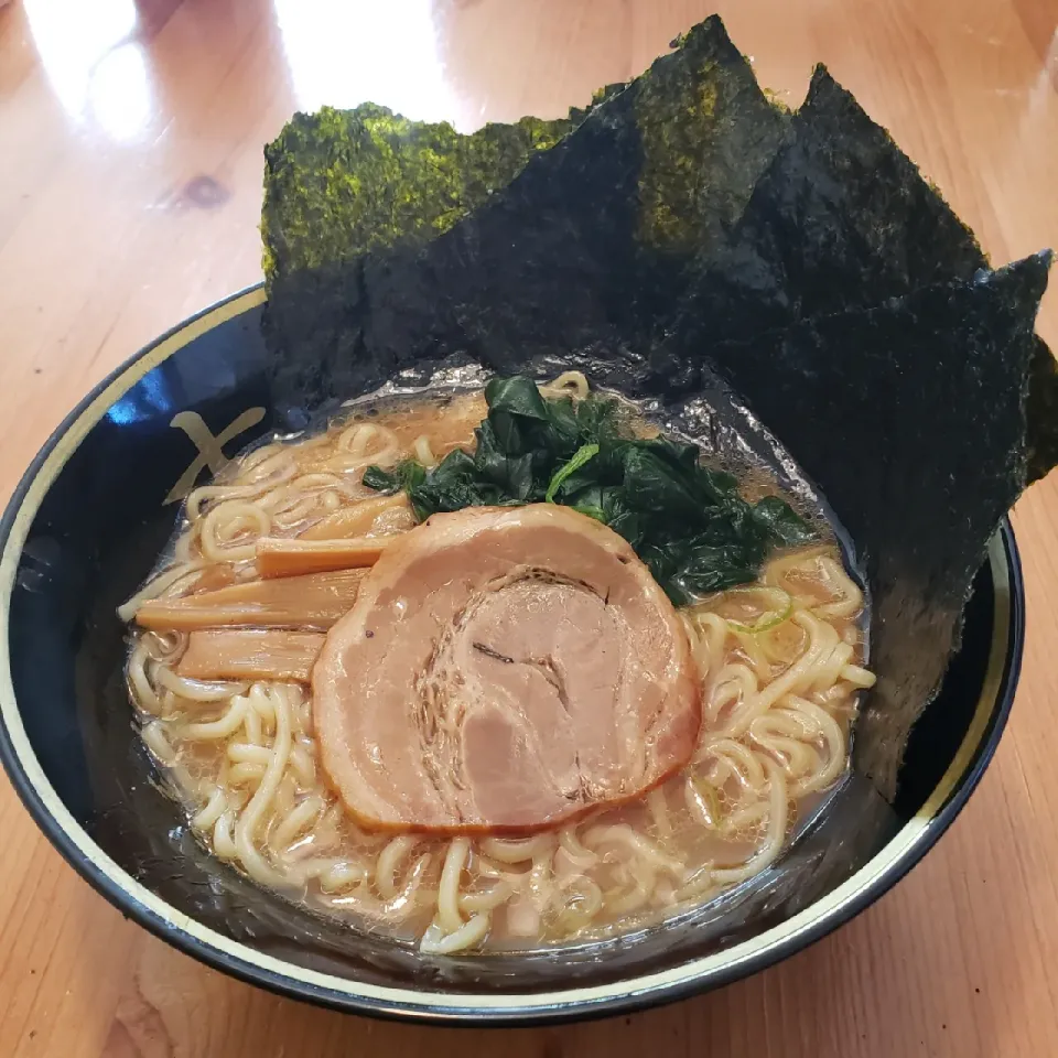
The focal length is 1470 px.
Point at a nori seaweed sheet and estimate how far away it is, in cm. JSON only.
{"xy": [900, 455], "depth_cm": 29.7}
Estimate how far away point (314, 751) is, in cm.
29.2
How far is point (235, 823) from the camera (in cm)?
28.2
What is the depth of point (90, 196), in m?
0.424
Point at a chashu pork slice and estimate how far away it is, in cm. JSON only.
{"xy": [504, 676], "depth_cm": 29.4}
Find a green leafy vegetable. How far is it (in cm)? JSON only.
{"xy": [605, 488], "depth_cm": 32.8}
